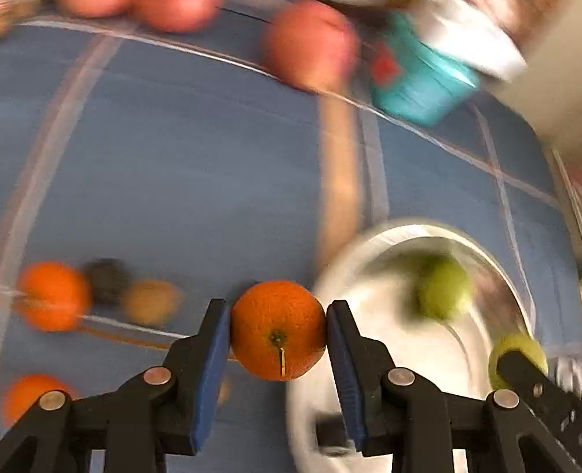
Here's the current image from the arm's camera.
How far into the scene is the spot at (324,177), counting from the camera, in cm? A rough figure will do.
About 26 cm

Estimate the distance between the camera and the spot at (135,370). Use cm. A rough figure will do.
About 17 cm

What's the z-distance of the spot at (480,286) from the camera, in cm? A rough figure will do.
About 28 cm

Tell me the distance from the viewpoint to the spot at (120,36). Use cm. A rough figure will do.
About 24 cm

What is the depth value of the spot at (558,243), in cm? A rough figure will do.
About 40 cm

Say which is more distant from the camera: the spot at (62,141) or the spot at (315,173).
The spot at (315,173)

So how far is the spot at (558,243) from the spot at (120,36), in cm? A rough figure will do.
About 58 cm

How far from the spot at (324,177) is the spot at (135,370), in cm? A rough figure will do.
About 18 cm

